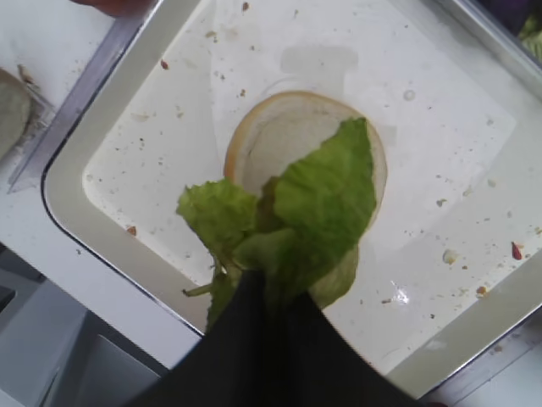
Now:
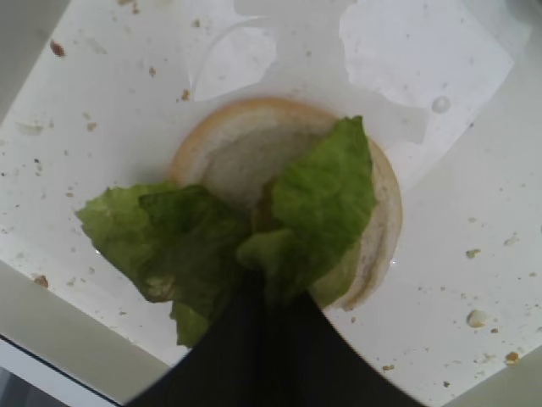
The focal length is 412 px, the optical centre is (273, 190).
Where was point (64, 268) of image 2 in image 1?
[150, 220]
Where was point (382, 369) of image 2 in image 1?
[381, 304]
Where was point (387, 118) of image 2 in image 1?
[374, 105]
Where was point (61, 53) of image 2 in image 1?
[166, 67]
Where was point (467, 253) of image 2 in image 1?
[437, 202]
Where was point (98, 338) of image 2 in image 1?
[170, 275]
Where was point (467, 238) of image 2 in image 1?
[435, 191]
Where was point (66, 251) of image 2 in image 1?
[153, 207]
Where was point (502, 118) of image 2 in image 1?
[450, 103]
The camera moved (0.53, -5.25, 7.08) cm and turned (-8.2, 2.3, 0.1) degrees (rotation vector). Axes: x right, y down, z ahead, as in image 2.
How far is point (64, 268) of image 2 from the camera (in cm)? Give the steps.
In image 1: (150, 220)
Lens distortion: small
With the camera's turn undone = (150, 220) rotated by (8.2, -2.3, -0.1) degrees = (132, 161)
Disparity in y = 161 − 268 = -107 px
Pixels from centre = 161 − 190 = -29 px
Depth = (focal length × move down − pixels from centre × move ahead) ÷ disparity = (412 × (-5.25) − (-29) × 7.08) ÷ (-107) = (-2163 − (-205.32)) ÷ (-107) = -1957.68 ÷ (-107) = 18.3 cm
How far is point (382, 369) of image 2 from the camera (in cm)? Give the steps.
In image 1: (381, 304)
Lens distortion: small
With the camera's turn undone = (381, 304) rotated by (8.2, -2.3, -0.1) degrees = (361, 242)
Disparity in y = 242 − 369 = -127 px
Pixels from centre = 242 − 190 = 52 px
Depth = (focal length × move down − pixels from centre × move ahead) ÷ disparity = (412 × (-5.25) − 52 × 7.08) ÷ (-127) = (-2163 − 368.16) ÷ (-127) = -2531.16 ÷ (-127) = 19.9 cm
